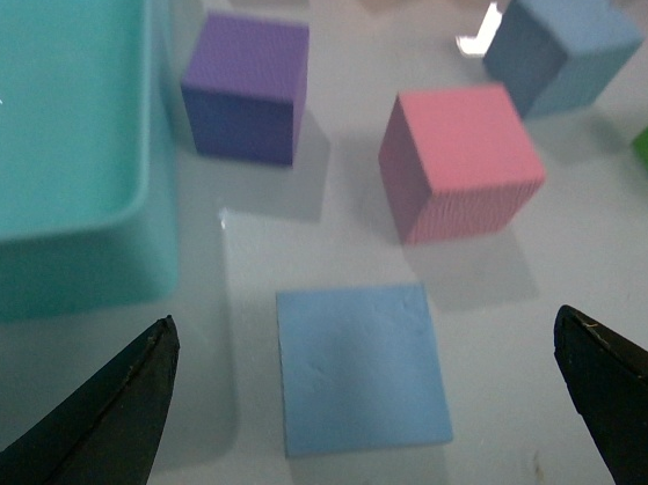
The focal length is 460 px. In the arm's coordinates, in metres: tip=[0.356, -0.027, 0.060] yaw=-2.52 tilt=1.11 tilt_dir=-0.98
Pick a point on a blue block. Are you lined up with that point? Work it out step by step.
Blue block: pixel (359, 354)
Where the gripper would land if it went straight down: (315, 393)
Gap right in the image ≈ 0.016 m
Gap up in the image ≈ 0.014 m
Image right, in the arm's axes = (cos(yaw), sin(yaw)) = (cos(-2.52), sin(-2.52)) = (-0.813, -0.582)
Image up, in the arm's axes = (-sin(yaw), cos(yaw)) = (0.582, -0.813)
Move = gap right · image right + gap up · image up = 0.016 · (-0.813, -0.582) + 0.014 · (0.582, -0.813) = (-0.005, -0.021) m
Goal = tip + move = (0.356, -0.027) + (-0.005, -0.021) = (0.351, -0.048) m
Length of the move = √((-0.005)² + (-0.021)²) = 0.022 m
Lined up (within 0.02 m)? 0.022 ≥ 0.02, so no
